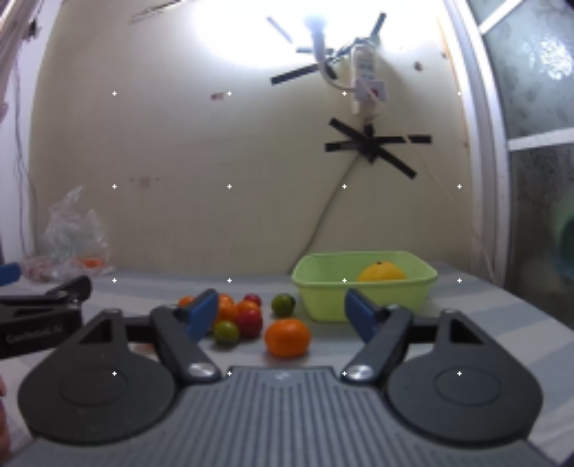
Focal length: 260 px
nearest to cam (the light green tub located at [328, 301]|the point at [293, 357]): The point at [293, 357]
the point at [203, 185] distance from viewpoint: 56.7 cm
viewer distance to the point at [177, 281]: 51.8 cm
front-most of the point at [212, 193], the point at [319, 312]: The point at [319, 312]
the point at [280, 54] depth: 50.9 cm
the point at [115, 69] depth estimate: 55.3 cm
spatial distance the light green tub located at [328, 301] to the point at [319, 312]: 2.1 cm
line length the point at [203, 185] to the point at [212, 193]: 2.6 cm
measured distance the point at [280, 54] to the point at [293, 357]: 58.6 cm
